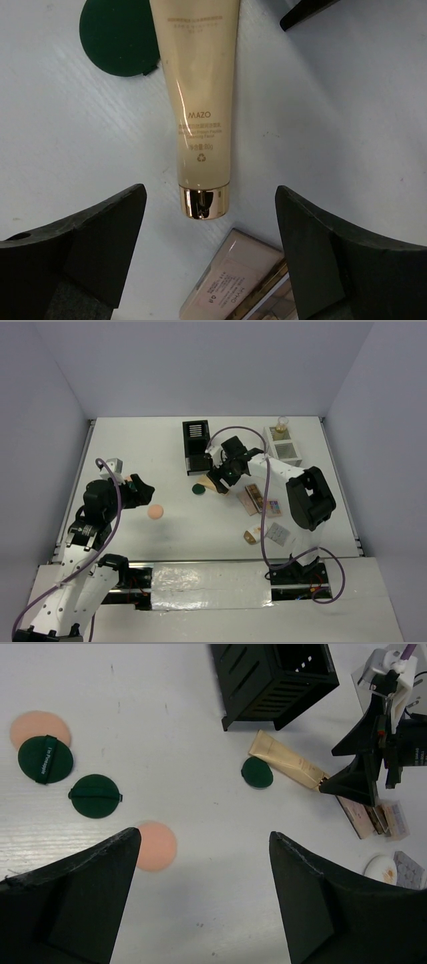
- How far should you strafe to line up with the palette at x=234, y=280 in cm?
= right by 1.8
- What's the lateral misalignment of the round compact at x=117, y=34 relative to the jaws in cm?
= left by 5.7
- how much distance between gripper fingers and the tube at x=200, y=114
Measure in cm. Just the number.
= 4.4
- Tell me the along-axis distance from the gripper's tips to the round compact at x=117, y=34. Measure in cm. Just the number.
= 7.8
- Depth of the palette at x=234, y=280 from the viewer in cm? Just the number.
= 21.1
